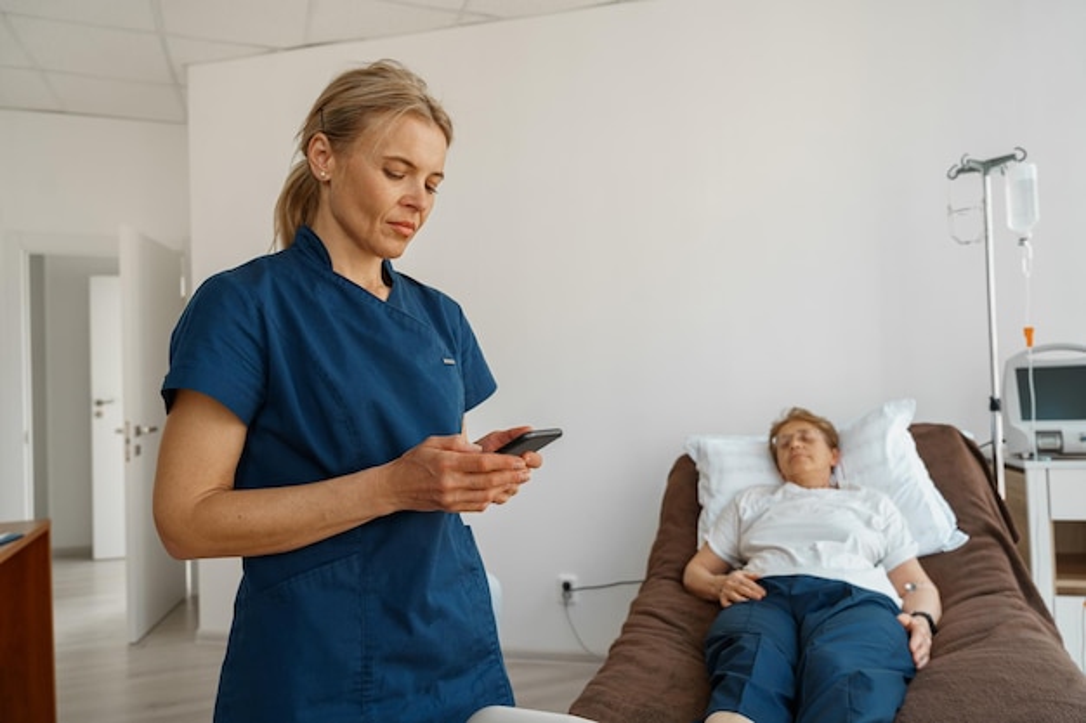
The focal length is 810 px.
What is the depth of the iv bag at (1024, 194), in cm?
238.9
